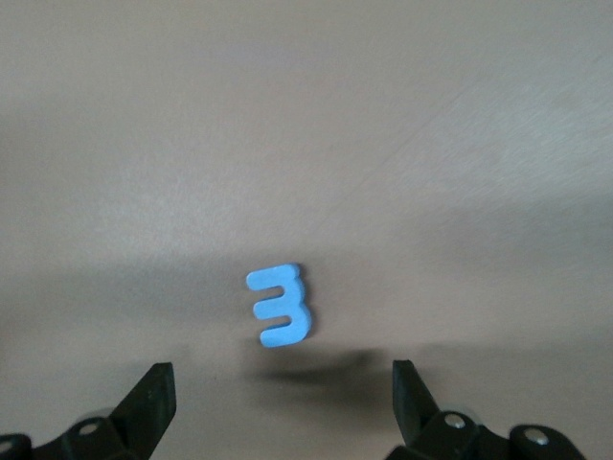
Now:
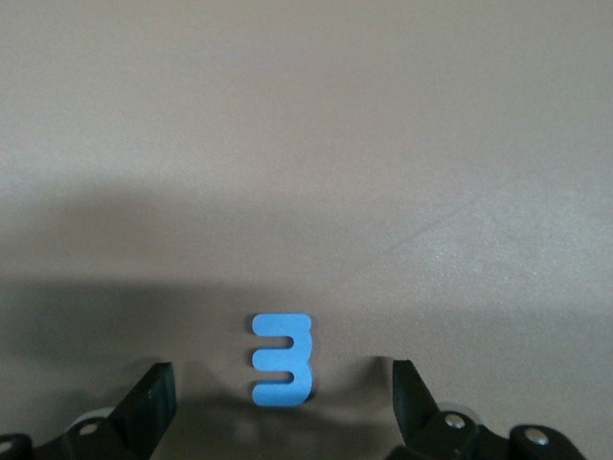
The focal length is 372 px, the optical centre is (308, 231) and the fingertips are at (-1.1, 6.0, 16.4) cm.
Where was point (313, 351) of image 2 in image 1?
[304, 293]
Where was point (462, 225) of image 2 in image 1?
[421, 148]
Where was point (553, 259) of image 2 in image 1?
[516, 160]
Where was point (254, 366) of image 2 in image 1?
[256, 316]
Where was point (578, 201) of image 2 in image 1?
[536, 94]
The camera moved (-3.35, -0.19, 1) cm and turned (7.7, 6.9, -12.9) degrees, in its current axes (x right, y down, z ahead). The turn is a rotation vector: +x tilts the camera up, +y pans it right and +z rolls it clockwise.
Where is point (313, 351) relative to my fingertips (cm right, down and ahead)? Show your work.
Same point in image 1: (304, 293)
Lens distortion: small
Corrected for the turn = (304, 293) rotated by (-7.7, -6.9, 12.9) degrees = (238, 339)
Disparity in x = 238 - 313 = -75 px
Pixels from centre = 238 - 308 = -70 px
Depth = (focal length * move right - pixels from centre * move ahead) / disparity = (372 * (-3.35) - (-70) * 1) / (-75) = (-1246.2 - (-70)) / (-75) = -1176.2 / (-75) = 15.7 cm
Right of the camera = (x - centre x) * depth / focal length = (313 - 308) * 15.7 / 372 = 0.2 cm
Down from the camera = (y - centre y) * depth / focal length = (351 - 231) * 15.7 / 372 = 5.1 cm
From the fingertips = (right, down, depth) - fingertips = (0.2, 5.1, 15.7) - (-1.1, 6.0, 16.4) = (1.3, -0.9, -0.7) cm
Would closing now pinch that exact spot? yes
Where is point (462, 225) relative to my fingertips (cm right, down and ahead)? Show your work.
Same point in image 1: (421, 148)
Lens distortion: small
Corrected for the turn = (421, 148) rotated by (-7.7, -6.9, 12.9) degrees = (382, 222)
Disparity in x = 382 - 462 = -80 px
Pixels from centre = 382 - 308 = 74 px
Depth = (focal length * move right - pixels from centre * move ahead) / disparity = (372 * (-3.35) - 74 * 1) / (-80) = (-1246.2 - 74) / (-80) = -1320.2 / (-80) = 16.5 cm
Right of the camera = (x - centre x) * depth / focal length = (462 - 308) * 16.5 / 372 = 6.8 cm
Down from the camera = (y - centre y) * depth / focal length = (225 - 231) * 16.5 / 372 = -0.3 cm
From the fingertips = (right, down, depth) - fingertips = (6.8, -0.3, 16.5) - (-1.1, 6.0, 16.4) = (7.9, -6.3, 0.1) cm
Would closing now pinch that exact spot? no
